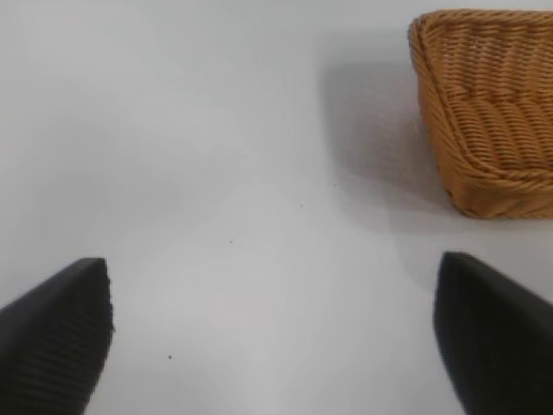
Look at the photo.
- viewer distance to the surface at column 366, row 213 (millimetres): 447
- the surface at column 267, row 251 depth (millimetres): 421
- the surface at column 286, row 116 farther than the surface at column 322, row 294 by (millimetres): 111
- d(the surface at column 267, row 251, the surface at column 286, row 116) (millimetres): 150
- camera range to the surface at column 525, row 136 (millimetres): 488
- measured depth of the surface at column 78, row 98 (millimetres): 513
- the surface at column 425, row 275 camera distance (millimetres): 415
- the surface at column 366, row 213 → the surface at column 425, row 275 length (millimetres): 68
